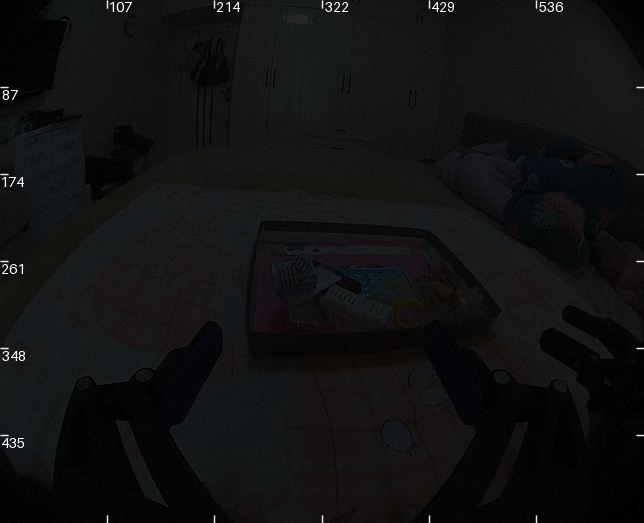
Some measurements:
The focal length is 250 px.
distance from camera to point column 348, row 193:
0.707 m
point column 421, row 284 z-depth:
0.293 m
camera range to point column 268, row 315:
0.266 m
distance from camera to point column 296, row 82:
2.124 m
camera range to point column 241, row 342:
0.230 m
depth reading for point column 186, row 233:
0.392 m
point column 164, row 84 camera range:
2.054 m
